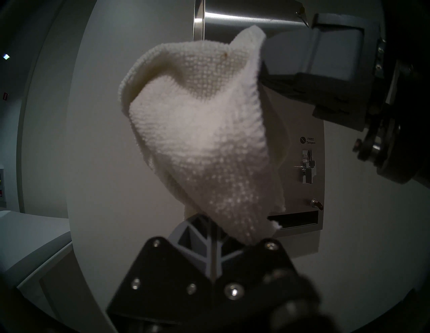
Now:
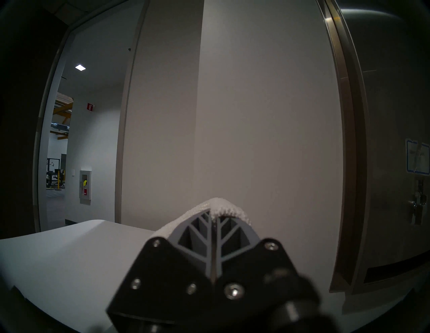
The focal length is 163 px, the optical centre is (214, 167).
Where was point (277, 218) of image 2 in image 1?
[136, 187]
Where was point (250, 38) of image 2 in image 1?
[122, 33]
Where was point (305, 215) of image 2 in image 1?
[159, 182]
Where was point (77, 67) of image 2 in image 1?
[4, 57]
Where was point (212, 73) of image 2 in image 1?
[86, 63]
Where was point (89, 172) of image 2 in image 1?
[2, 171]
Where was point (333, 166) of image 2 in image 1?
hidden
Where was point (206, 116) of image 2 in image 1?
[77, 101]
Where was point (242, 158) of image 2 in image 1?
[105, 137]
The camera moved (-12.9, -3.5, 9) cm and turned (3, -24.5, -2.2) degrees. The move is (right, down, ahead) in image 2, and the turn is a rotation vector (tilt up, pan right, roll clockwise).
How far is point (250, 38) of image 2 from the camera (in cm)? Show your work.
In image 1: (122, 33)
Lens distortion: too large to triangulate
Estimated depth ~ 31.6 cm
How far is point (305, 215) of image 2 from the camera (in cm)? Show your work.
In image 1: (159, 182)
Lens distortion: too large to triangulate
Estimated depth ~ 27.9 cm
